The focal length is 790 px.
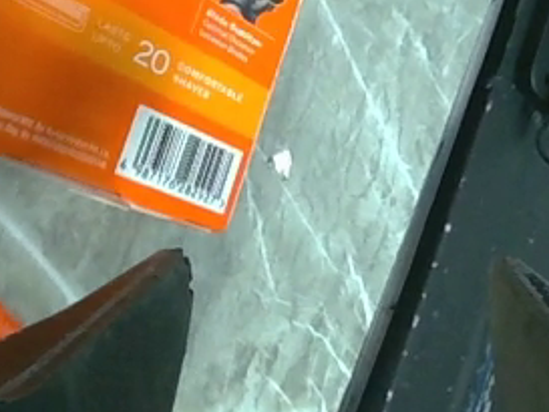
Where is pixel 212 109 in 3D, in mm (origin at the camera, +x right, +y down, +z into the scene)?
(-16, -26, 211)

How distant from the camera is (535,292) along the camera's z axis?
0.116 metres

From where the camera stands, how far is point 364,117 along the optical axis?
0.288 m

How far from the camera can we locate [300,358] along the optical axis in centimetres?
28.0

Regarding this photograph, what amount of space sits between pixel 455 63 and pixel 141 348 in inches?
9.20

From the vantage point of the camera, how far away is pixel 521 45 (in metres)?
0.350

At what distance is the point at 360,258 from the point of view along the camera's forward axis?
0.296 metres

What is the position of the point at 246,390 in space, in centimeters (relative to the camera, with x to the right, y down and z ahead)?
(-0.9, 6.1, 26.5)

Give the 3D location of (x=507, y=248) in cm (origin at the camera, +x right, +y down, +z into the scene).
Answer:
(10.8, 2.0, 35.7)

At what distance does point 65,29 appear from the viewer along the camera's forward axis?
0.182m

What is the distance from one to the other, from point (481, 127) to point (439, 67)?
0.128 ft

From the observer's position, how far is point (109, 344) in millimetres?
109

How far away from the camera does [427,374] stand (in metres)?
0.328

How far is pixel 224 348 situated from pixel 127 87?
3.87 inches

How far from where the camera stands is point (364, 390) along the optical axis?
309mm

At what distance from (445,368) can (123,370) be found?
24.5 centimetres

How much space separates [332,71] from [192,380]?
0.113m

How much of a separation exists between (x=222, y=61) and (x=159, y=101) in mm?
22
